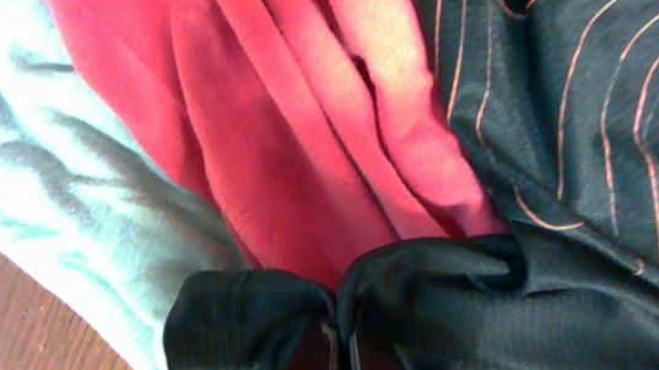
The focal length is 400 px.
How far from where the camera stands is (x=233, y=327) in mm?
105

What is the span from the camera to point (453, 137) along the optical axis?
0.320ft

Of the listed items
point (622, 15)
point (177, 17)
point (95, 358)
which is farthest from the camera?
point (95, 358)

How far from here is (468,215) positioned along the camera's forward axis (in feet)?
0.323

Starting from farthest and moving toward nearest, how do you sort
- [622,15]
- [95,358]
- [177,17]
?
1. [95,358]
2. [177,17]
3. [622,15]

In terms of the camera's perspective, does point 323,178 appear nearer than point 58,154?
Yes

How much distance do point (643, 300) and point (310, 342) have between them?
0.250 ft

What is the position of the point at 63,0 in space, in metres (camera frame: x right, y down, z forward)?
(-0.079, -0.055, 0.120)

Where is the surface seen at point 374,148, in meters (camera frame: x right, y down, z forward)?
(0.012, -0.009, 0.102)

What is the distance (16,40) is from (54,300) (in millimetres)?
92

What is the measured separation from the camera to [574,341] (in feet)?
0.306

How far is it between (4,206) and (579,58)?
0.180m

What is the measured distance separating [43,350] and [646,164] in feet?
0.668

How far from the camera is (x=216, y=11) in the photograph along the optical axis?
113mm

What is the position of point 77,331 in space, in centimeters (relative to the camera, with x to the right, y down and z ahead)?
(-9.3, 5.4, 14.9)

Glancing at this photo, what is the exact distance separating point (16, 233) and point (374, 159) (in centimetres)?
12.8

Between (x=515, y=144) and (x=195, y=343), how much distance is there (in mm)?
97

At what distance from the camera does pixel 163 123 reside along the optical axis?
0.393 feet

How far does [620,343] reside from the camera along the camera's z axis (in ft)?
0.306

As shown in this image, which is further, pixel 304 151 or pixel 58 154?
pixel 58 154

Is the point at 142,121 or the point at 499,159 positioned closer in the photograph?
the point at 499,159

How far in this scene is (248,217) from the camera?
111 mm

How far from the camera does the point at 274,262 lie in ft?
0.363
